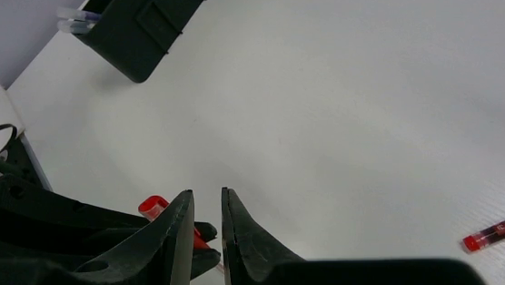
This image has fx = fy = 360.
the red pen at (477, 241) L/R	Right
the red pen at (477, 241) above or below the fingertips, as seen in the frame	Below
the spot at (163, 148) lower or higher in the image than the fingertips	Higher
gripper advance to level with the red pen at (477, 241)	0.018 m
